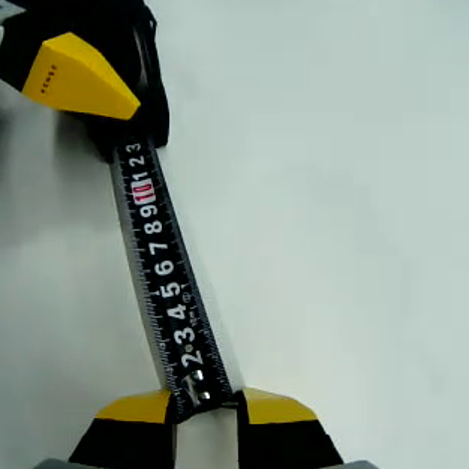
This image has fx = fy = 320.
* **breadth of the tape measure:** 25 millimeters
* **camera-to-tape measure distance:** 119 millimeters
